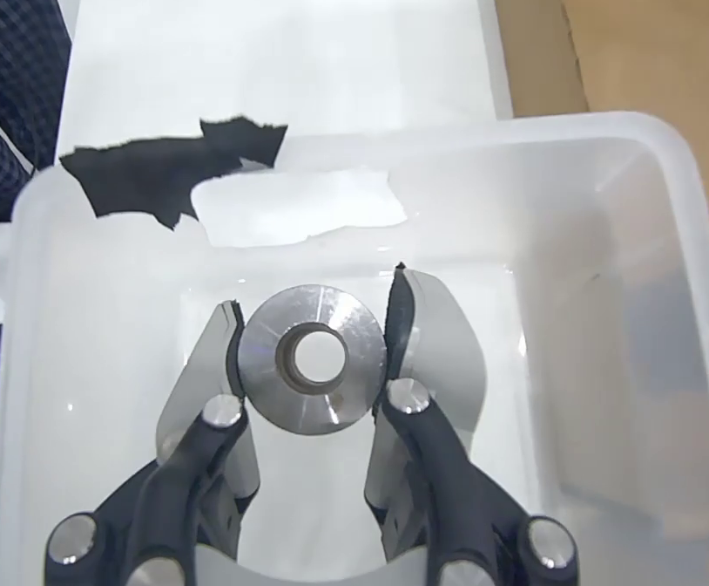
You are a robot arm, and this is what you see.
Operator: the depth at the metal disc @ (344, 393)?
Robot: approx. 10.3 cm
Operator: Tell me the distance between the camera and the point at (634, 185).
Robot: approx. 12.5 cm
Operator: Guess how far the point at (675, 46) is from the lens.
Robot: approx. 23.2 cm
